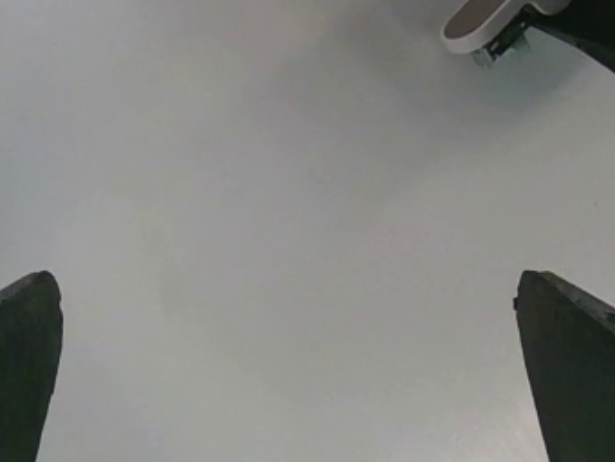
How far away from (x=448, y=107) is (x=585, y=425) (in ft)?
0.86

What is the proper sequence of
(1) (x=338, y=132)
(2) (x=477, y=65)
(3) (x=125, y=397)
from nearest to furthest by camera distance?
(3) (x=125, y=397)
(1) (x=338, y=132)
(2) (x=477, y=65)

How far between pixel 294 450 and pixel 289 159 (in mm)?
123

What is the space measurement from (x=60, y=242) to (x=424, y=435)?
172mm

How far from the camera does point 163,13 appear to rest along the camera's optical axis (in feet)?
1.12

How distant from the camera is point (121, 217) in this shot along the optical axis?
32.1 centimetres

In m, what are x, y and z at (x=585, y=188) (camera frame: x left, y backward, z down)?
(-0.134, -0.376, -0.021)

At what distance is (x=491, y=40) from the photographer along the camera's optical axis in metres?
0.35

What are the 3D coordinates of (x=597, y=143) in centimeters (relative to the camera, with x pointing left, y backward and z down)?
(-14.3, -38.2, -4.3)

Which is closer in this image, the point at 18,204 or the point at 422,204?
the point at 18,204

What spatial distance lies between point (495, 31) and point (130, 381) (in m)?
0.22

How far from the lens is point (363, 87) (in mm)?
357

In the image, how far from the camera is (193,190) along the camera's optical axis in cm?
33.0

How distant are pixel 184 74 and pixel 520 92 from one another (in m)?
0.16

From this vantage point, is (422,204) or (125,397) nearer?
(125,397)

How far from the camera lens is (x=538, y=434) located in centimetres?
34.9

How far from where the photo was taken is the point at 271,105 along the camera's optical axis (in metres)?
0.34

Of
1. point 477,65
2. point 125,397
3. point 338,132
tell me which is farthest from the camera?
point 477,65

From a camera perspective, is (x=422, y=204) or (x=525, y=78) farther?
(x=525, y=78)

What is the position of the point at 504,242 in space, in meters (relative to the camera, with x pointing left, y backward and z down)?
(-0.090, -0.361, 0.005)

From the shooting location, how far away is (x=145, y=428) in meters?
0.31

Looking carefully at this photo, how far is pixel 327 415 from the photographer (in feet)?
1.07

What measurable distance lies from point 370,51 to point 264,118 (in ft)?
0.20
